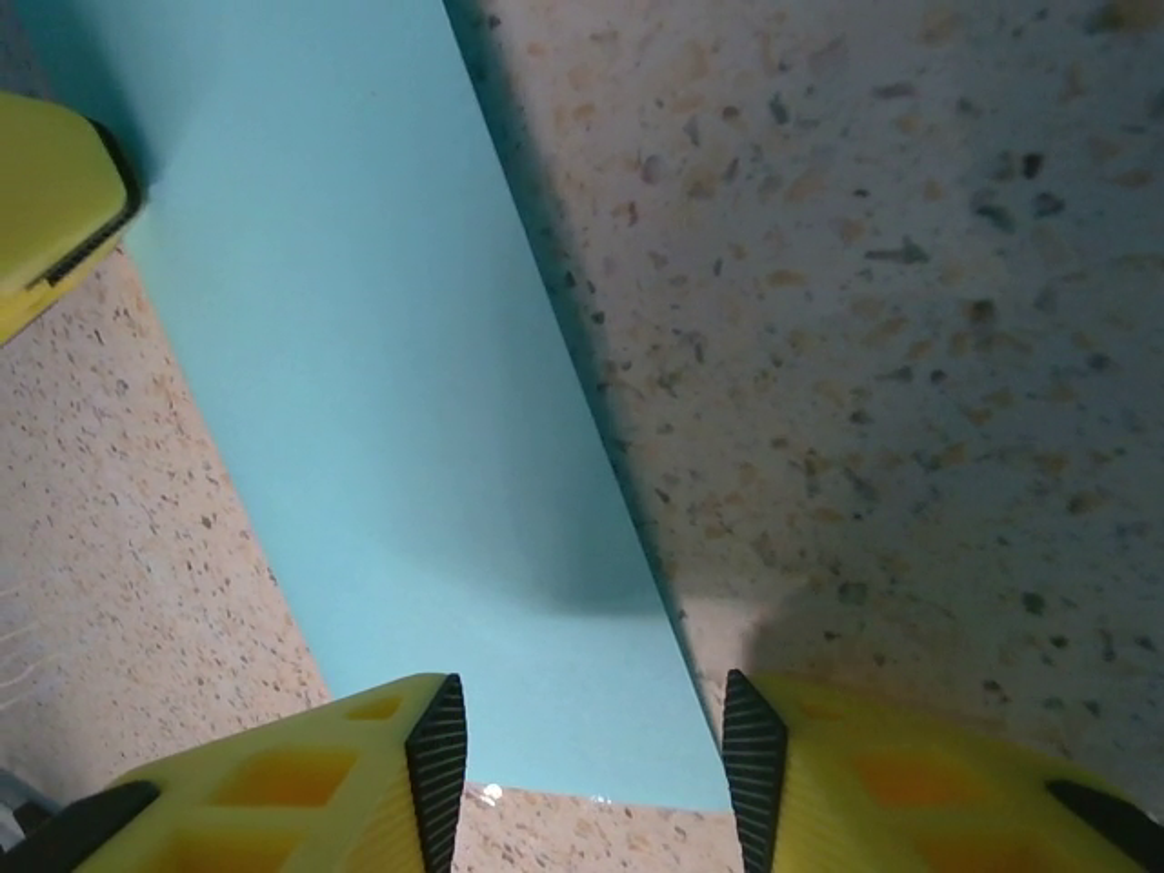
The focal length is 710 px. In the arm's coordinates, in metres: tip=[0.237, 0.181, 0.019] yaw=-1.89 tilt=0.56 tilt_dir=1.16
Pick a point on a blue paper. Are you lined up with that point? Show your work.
Blue paper: pixel (330, 246)
Going straight down, the gripper lands at: (645, 648)
Gap right in the image: about -0.056 m
Gap up in the image: about 0.053 m
Image right, in the arm's axes = (cos(yaw), sin(yaw)) = (cos(-1.89), sin(-1.89)) = (-0.314, -0.949)
Image up, in the arm's axes = (-sin(yaw), cos(yaw)) = (0.949, -0.314)
Move = gap right * image right + gap up * image up = -0.056 * (-0.314, -0.949) + 0.053 * (0.949, -0.314) = (0.068, 0.037) m
Target = tip + move = (0.237, 0.181) + (0.068, 0.037) = (0.305, 0.218) m
Distance to move = sqrt(0.068^2 + 0.037^2) = 0.077 m
Lined up (within 0.02 m)? 0.077 >= 0.02, so no
